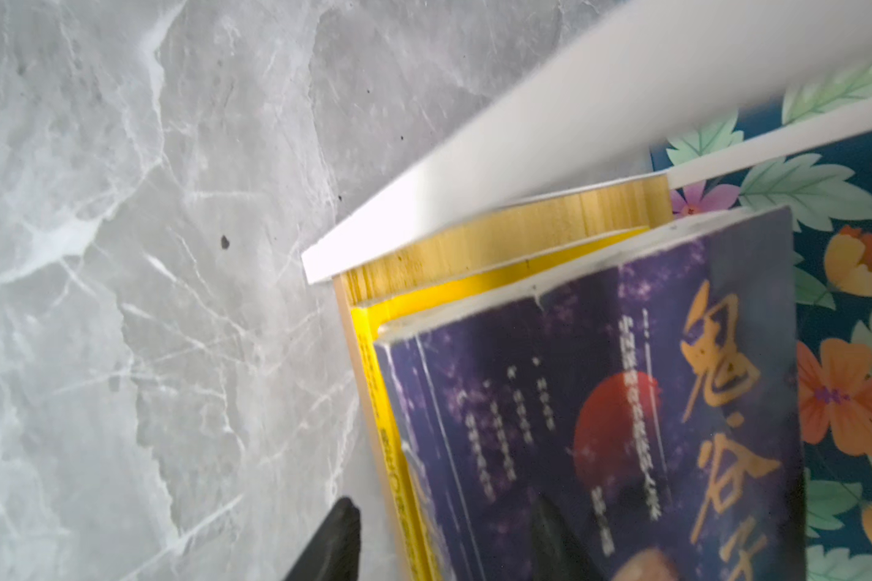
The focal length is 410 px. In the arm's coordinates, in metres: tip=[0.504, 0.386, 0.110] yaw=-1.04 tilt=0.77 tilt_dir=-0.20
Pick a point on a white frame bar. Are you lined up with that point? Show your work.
White frame bar: pixel (653, 86)
Spot straight below the gripper: (434, 517)
Error right in the picture: about -0.019 m, ignoring height (the point only appears right of the landing spot because of the viewpoint)
Error up in the picture: about 0.061 m
Picture right, in the arm's axes = (cos(yaw), sin(yaw)) = (cos(-1.04), sin(-1.04)) = (0.506, -0.862)
Picture up, in the arm's axes = (-sin(yaw), cos(yaw)) = (0.862, 0.506)
Move = error right * picture right + error up * picture up = -0.019 * (0.506, -0.862) + 0.061 * (0.862, 0.506) = (0.043, 0.047) m
New position = tip + move = (0.504, 0.386) + (0.043, 0.047) = (0.547, 0.433) m
Length of the move = sqrt(0.043^2 + 0.047^2) = 0.064 m
Lined up (within 0.02 m)? 0.064 >= 0.02, so no
